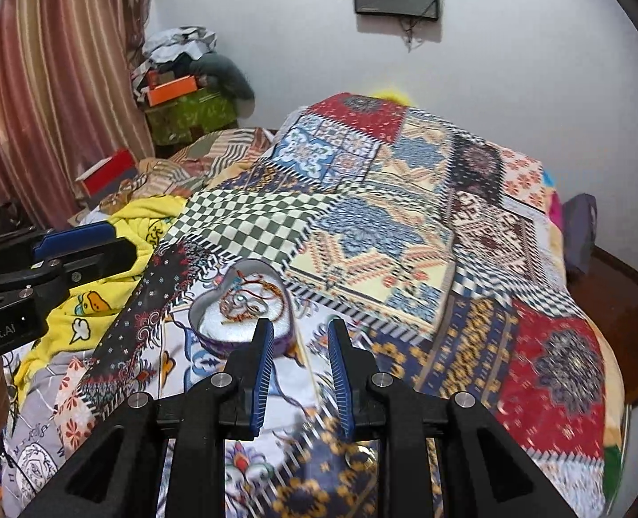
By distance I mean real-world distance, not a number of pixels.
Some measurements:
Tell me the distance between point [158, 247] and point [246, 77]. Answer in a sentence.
A straight line from point [158, 247] to point [246, 77] would be 155.3 centimeters long.

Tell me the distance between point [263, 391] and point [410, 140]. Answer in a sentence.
A straight line from point [263, 391] to point [410, 140] would be 68.2 centimeters long.

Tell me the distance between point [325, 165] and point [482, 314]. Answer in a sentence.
A straight line from point [325, 165] to point [482, 314] would be 45.5 centimeters long.

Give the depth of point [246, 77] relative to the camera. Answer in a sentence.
The picture puts point [246, 77] at a depth of 141.6 centimeters.

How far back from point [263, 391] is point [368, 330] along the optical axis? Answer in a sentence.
Along the optical axis, point [368, 330] lies beyond point [263, 391] by 17.2 centimeters.

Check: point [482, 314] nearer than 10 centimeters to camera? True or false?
false

